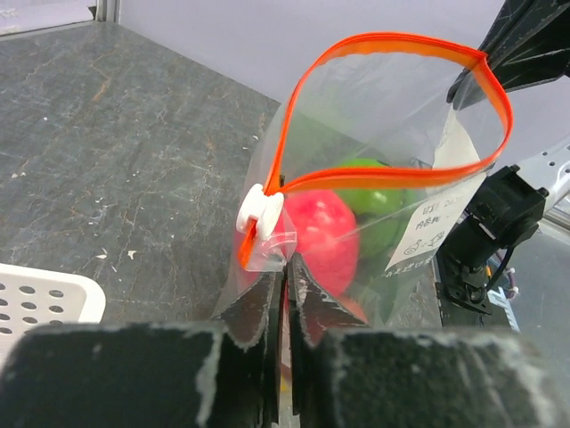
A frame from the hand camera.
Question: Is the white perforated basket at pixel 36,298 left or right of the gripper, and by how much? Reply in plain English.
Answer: Best guess: 14.8 cm left.

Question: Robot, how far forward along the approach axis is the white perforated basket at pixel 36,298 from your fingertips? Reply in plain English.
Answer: It's 1.2 cm.

